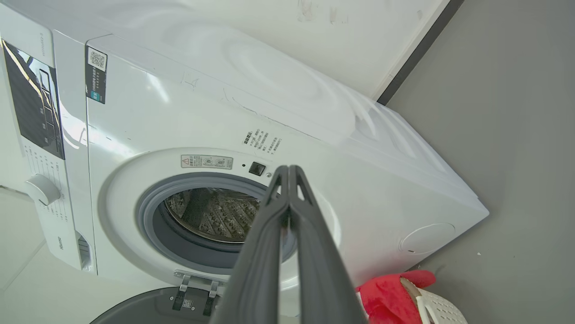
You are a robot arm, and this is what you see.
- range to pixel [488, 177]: 0.479 meters
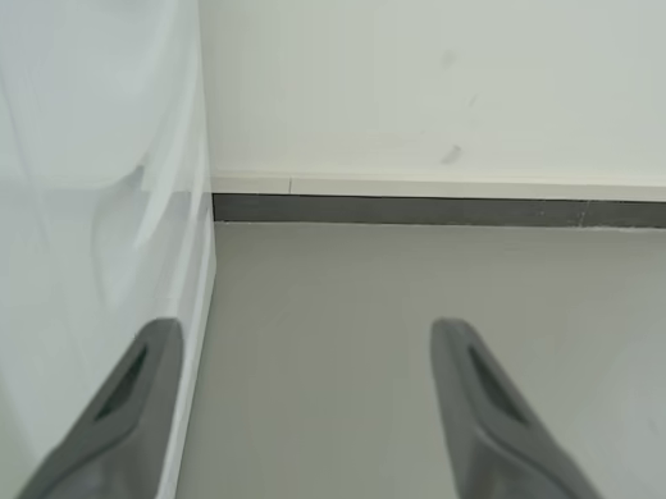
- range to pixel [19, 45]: 0.212 meters
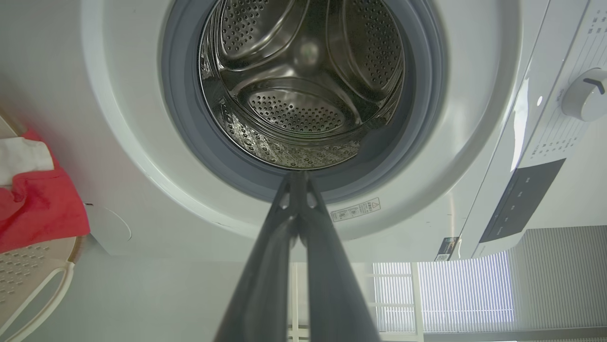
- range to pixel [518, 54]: 0.236 meters
